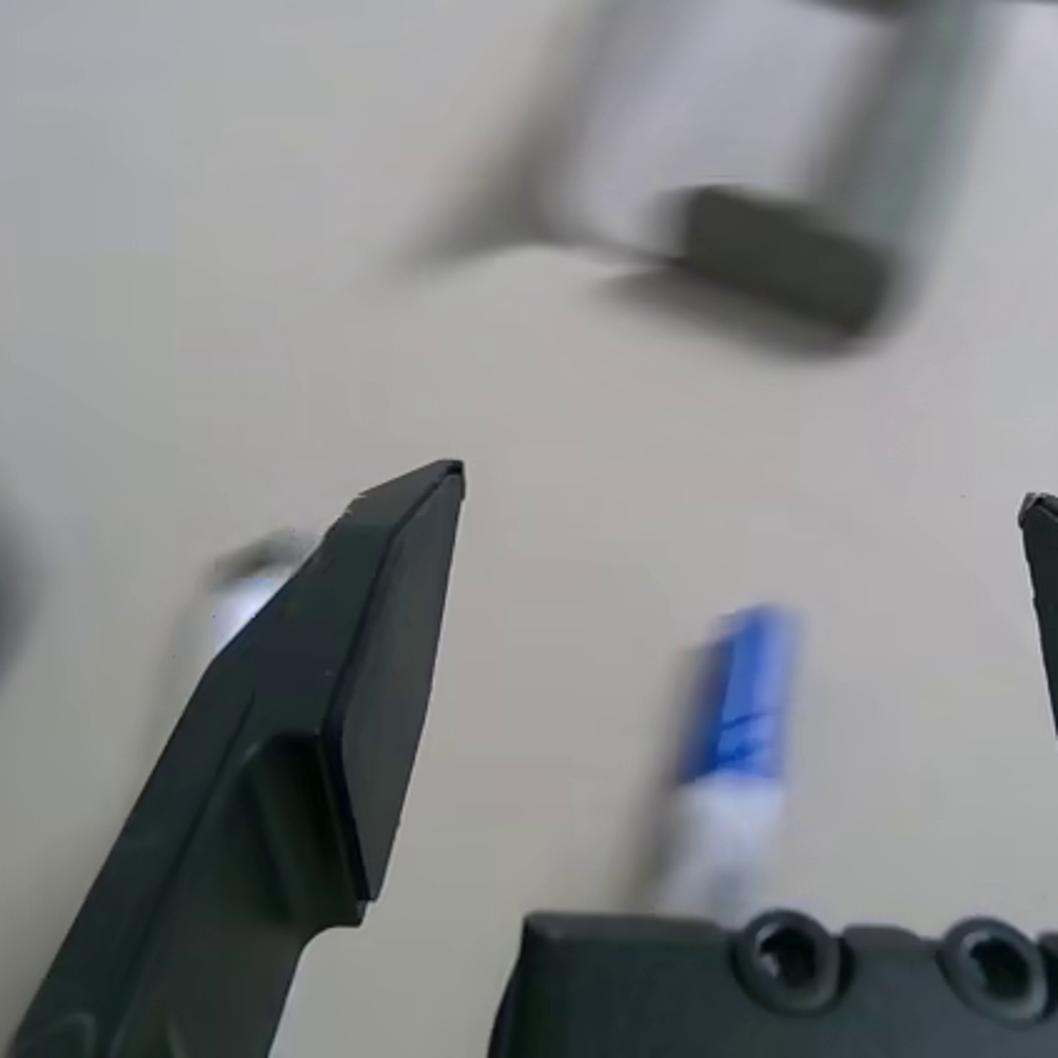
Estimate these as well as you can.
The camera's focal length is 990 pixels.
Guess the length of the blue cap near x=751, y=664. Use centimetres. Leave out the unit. 3.3
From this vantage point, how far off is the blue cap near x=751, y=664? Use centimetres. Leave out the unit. 19.6
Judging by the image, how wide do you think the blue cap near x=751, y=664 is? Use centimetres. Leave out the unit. 1.6
